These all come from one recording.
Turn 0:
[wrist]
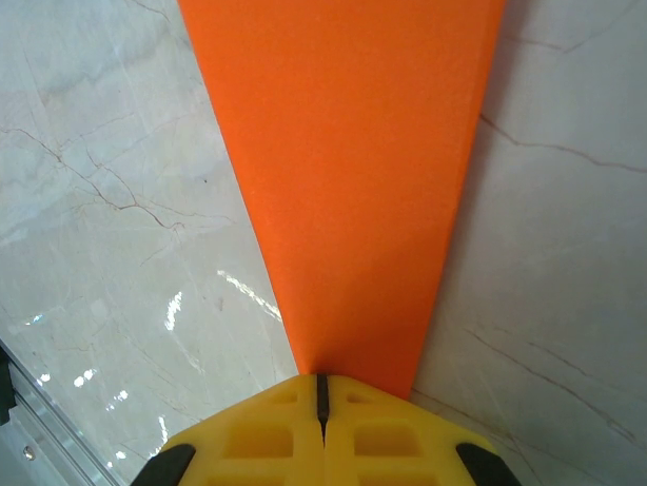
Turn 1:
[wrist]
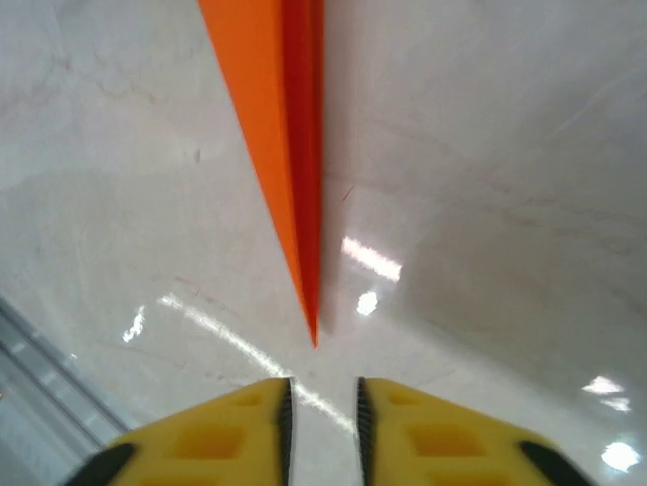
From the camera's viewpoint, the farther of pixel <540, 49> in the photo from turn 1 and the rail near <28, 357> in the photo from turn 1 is the rail near <28, 357> in the photo from turn 1.
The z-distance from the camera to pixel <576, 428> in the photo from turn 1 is 10.1cm.
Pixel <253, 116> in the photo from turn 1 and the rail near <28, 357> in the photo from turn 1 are 23.4cm apart.
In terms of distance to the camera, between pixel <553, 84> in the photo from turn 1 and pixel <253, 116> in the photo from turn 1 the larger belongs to pixel <253, 116> in the photo from turn 1.
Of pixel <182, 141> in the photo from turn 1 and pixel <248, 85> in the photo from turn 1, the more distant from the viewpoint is pixel <182, 141> in the photo from turn 1.
